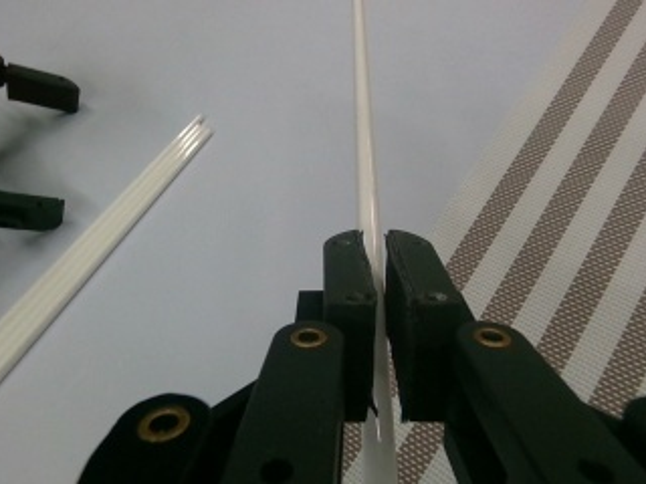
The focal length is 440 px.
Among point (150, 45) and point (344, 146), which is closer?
point (344, 146)

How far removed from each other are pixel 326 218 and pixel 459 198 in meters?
0.06

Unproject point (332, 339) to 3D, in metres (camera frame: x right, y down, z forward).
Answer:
(0.002, 0.016, 0.071)

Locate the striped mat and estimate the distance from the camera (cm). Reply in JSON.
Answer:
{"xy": [618, 202], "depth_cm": 17.5}

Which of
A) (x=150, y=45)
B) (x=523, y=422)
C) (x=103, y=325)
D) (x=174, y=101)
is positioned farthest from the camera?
(x=150, y=45)

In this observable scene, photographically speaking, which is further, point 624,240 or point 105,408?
point 105,408

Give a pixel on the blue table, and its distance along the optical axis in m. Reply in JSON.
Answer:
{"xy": [245, 122], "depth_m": 0.255}

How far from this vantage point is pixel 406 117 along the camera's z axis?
225 mm

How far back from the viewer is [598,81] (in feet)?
0.66

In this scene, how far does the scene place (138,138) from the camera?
0.27m

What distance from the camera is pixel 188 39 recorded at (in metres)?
0.31

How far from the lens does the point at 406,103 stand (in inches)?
9.00

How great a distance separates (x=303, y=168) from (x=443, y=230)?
80mm

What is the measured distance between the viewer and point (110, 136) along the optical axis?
282 millimetres

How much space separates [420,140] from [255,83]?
113mm

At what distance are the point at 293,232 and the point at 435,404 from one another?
14.1cm

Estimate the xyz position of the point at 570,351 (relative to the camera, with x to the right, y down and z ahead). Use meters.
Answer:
(0.090, 0.040, 0.156)

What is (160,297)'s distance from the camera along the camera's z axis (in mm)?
216

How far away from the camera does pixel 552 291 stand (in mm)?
167
